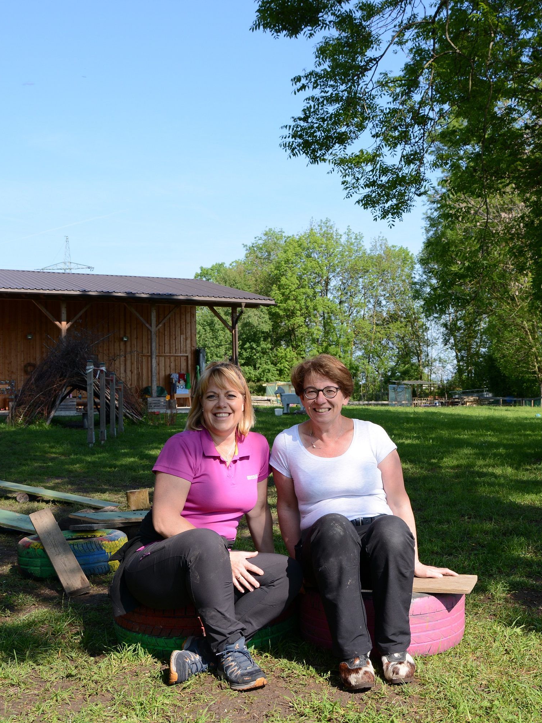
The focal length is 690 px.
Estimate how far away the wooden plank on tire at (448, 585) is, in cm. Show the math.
Opposite edges: (412, 583), (476, 583)
True size: about 29.7 cm
Apparent size = 476 - 412 = 64 px
Depth = focal length * true size / apparent size = 690 * 29.7 / 64 = 320.2 cm
